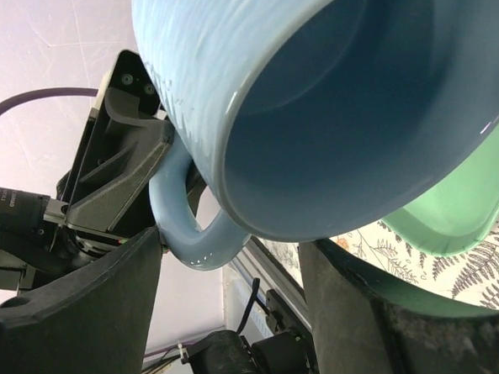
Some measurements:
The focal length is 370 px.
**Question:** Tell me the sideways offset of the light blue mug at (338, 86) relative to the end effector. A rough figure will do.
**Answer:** 4 centimetres right

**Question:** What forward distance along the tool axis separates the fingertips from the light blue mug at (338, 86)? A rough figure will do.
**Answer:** roughly 4 centimetres

